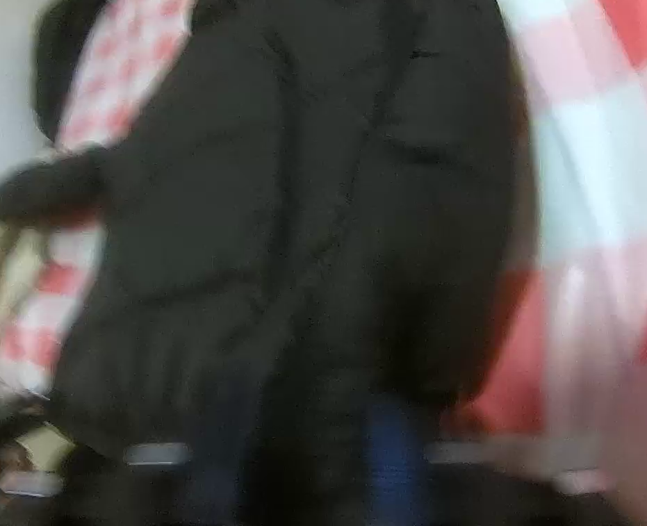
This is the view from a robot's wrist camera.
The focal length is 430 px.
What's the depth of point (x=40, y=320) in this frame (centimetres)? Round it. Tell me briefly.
Along the camera's viewing axis, point (x=40, y=320) is 56 cm out.
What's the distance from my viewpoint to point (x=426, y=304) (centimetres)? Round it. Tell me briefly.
Point (x=426, y=304) appears at a camera distance of 15 cm.
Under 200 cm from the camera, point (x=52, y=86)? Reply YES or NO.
YES
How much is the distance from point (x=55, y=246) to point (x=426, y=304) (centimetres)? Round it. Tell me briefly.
The direct distance between point (x=55, y=246) and point (x=426, y=304) works out to 68 cm.
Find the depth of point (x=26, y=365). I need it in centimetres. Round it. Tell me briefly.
Measured from the camera, point (x=26, y=365) is 56 cm away.
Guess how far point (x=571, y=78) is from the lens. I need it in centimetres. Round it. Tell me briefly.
The distance from the camera to point (x=571, y=78) is 14 cm.
